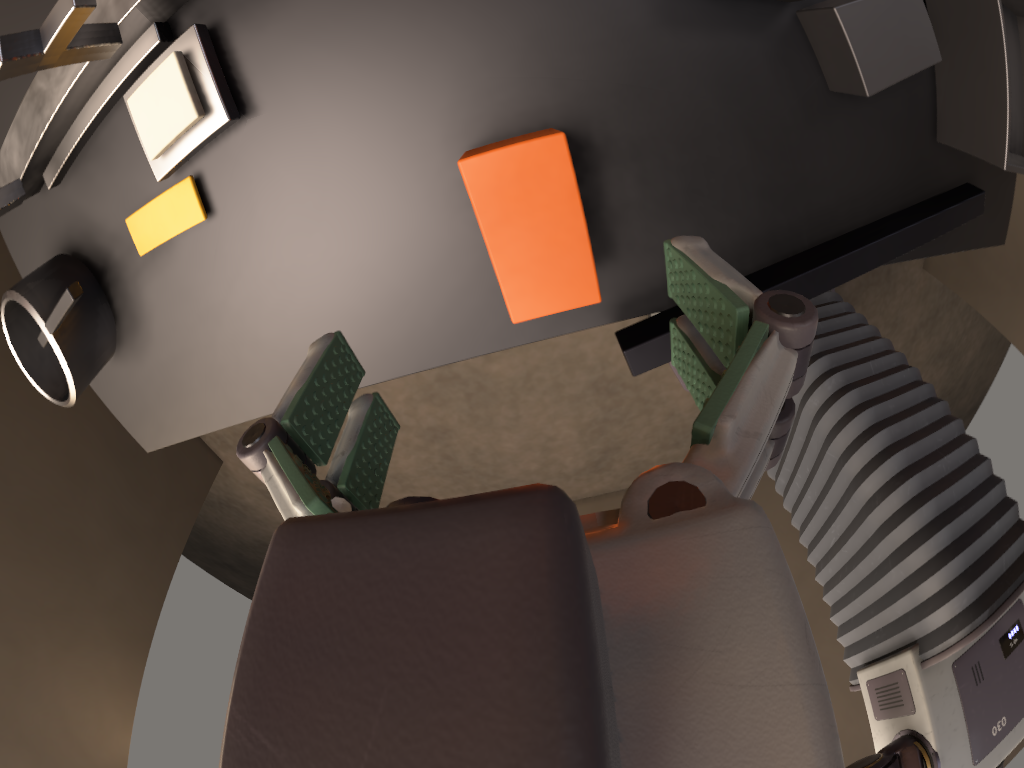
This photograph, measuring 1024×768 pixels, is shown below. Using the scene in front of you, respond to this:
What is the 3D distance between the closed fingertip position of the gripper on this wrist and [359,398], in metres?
0.064

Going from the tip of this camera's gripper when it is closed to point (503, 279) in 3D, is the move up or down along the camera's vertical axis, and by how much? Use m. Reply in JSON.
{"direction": "up", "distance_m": 0.049}

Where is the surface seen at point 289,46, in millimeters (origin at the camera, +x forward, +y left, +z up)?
(158, 146, 221)

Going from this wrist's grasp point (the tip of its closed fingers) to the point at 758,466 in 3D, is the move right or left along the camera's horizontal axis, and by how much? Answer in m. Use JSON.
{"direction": "right", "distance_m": 0.061}

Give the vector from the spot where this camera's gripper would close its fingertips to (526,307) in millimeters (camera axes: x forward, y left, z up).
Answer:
(109, -9, 34)

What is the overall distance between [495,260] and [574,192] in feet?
0.200

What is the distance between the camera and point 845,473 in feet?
1.513

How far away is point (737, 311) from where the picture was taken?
7.6 cm

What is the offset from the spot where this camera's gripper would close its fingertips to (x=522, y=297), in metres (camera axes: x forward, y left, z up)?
(0.104, -0.006, 0.040)

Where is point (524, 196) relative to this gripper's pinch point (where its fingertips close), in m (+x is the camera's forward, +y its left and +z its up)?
(0.063, -0.007, 0.089)

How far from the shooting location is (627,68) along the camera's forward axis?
18.5 centimetres

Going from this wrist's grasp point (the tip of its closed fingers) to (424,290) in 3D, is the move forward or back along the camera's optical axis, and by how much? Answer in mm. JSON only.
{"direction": "forward", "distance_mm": 152}

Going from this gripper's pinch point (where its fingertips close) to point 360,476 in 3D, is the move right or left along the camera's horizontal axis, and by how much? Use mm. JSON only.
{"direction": "left", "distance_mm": 51}

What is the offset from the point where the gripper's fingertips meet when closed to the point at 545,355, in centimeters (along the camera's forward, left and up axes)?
(118.0, -11.3, 8.2)

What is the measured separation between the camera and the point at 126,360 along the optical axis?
30.6 centimetres

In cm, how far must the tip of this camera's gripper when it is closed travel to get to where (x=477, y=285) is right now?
16.5

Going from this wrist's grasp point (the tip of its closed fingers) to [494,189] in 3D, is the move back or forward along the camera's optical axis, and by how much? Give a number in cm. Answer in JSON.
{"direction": "forward", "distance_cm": 6.0}

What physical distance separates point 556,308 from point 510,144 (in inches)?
4.16

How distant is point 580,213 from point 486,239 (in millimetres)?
56

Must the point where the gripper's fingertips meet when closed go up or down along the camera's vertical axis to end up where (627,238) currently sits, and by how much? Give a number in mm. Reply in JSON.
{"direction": "up", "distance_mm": 92}
